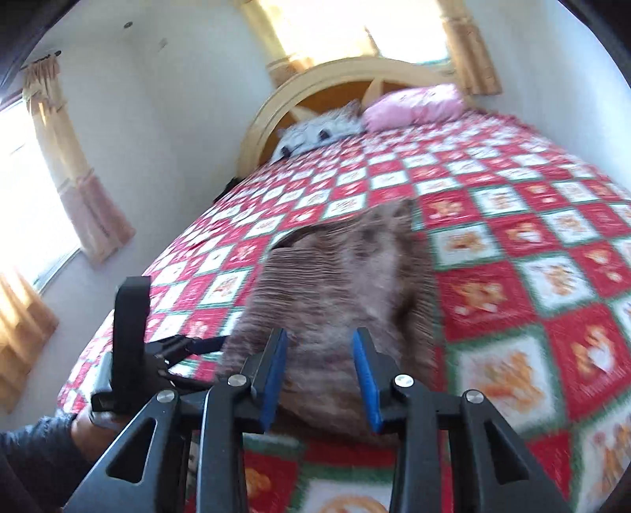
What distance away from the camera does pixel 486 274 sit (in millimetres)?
197

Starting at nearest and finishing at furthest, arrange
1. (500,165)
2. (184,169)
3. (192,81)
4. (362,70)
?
(500,165) → (362,70) → (192,81) → (184,169)

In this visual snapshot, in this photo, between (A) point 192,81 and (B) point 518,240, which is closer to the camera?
(B) point 518,240

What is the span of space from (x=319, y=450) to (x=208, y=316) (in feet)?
0.853

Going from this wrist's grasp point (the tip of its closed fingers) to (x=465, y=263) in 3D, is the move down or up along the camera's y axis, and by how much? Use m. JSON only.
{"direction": "up", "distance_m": 0.045}

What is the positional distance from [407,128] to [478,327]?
1086 millimetres

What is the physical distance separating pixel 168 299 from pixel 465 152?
783mm

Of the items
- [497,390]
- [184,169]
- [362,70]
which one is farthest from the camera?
[184,169]

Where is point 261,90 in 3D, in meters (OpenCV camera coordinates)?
(-0.414, -1.334, 1.384)

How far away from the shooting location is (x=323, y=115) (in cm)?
128.8

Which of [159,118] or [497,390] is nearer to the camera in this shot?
[497,390]

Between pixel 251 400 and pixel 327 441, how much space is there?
0.108 meters

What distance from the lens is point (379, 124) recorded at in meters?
1.036

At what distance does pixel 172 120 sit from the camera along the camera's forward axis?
1.613m

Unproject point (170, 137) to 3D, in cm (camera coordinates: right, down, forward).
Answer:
(-135.2, -123.0, 165.8)

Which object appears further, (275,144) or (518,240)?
(275,144)

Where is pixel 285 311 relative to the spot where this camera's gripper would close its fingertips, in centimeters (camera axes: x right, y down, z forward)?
(-2.9, -0.2, 7.9)

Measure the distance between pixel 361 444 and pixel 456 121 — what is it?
4.055 feet

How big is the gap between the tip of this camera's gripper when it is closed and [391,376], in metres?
0.058

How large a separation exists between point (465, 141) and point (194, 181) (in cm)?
215.7

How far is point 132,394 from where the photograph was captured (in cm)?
11.6

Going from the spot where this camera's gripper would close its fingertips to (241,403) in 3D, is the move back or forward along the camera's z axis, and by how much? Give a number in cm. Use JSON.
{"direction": "back", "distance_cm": 6.2}

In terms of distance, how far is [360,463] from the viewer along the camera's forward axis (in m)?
0.118

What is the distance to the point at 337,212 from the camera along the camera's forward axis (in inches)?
17.22

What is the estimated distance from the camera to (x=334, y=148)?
3.419ft

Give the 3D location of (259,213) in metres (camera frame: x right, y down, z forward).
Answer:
(-0.160, -0.158, 0.634)

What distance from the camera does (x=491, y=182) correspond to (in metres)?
0.323
